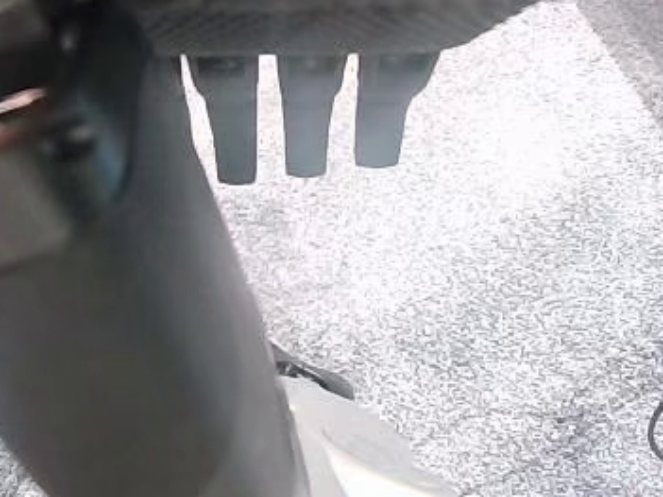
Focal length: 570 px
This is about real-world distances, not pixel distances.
| direct distance the spot at pixel column 87, row 341–the spot at pixel column 501, row 384 | 56.9 cm |
| 3D dist the spot at pixel column 524, row 463 to the spot at pixel column 252, row 25 | 59.1 cm |
| distance from camera to the spot at pixel column 501, row 384 | 57.9 cm |
| dist the spot at pixel column 255, row 394 to the spot at pixel column 397, row 36 | 4.7 cm |
